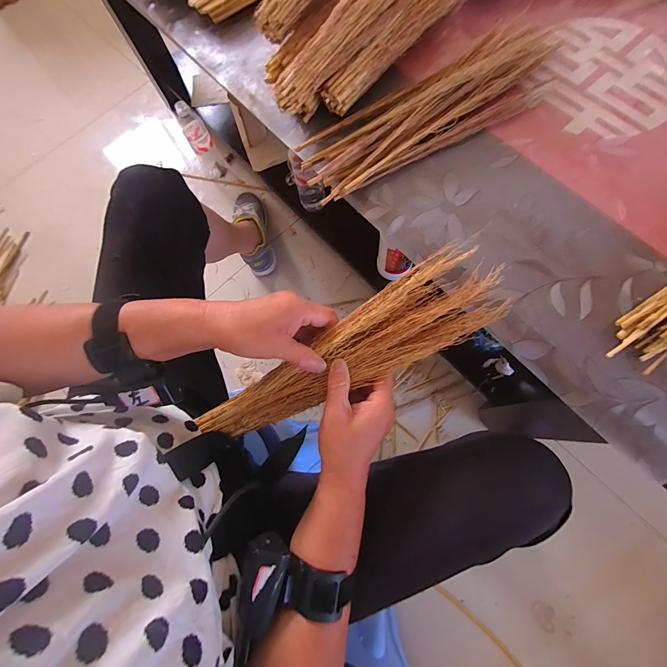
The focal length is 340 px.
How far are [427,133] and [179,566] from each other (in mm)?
493

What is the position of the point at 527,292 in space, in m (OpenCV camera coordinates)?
(0.209, -0.044, 0.362)

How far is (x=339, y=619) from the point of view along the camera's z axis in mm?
282

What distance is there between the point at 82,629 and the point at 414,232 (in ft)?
1.36

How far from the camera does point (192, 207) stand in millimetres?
536

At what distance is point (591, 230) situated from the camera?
374mm

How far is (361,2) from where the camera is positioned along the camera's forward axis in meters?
0.38

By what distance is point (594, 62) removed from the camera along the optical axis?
43.7 cm

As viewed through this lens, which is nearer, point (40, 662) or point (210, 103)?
point (40, 662)

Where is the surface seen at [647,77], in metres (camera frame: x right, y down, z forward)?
(0.395, -0.322, 0.423)

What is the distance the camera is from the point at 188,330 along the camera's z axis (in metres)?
0.29

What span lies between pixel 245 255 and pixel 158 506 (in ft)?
2.25

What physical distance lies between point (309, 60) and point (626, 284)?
1.394ft

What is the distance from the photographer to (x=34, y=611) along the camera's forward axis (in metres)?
0.17

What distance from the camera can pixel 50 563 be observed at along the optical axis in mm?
179

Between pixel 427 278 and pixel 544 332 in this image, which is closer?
pixel 427 278

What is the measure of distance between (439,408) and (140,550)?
2.227 ft

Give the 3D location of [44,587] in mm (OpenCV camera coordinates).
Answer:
(-157, 138, 183)

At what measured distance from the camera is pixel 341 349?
32.9 centimetres

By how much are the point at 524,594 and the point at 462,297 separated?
0.78 m

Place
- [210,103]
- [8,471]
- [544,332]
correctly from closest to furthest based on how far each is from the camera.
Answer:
1. [8,471]
2. [544,332]
3. [210,103]

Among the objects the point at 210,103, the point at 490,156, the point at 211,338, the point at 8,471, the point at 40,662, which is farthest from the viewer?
the point at 210,103

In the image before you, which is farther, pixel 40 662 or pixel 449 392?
pixel 449 392
